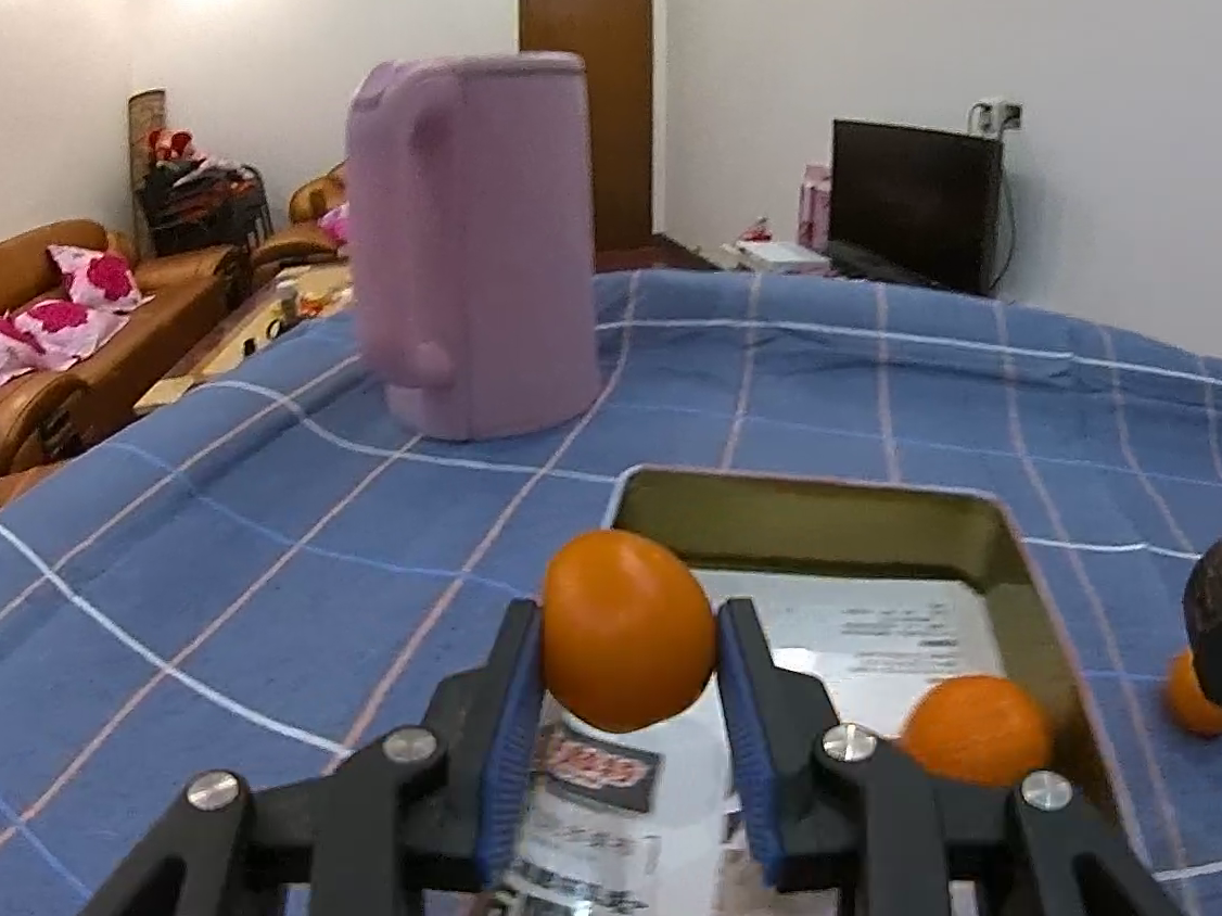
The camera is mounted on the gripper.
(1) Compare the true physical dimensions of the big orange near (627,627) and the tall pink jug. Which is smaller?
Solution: big orange
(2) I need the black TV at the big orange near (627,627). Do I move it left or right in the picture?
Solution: left
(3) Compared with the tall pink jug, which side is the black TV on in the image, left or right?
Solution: right
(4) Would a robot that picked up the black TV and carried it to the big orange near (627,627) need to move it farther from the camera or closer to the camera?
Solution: closer
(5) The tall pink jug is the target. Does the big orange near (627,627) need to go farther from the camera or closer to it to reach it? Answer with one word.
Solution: farther
